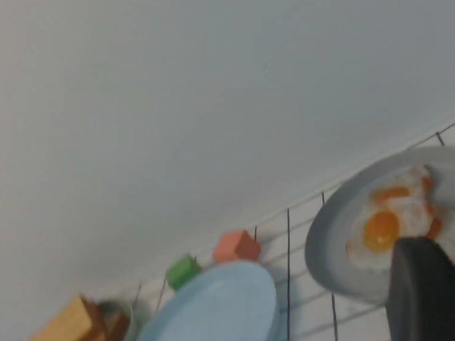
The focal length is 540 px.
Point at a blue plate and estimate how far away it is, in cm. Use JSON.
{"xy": [216, 318], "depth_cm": 57.6}
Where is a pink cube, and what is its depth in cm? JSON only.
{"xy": [238, 248], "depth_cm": 60.7}
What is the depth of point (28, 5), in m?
0.57
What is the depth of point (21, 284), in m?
0.80
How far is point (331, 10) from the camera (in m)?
0.54
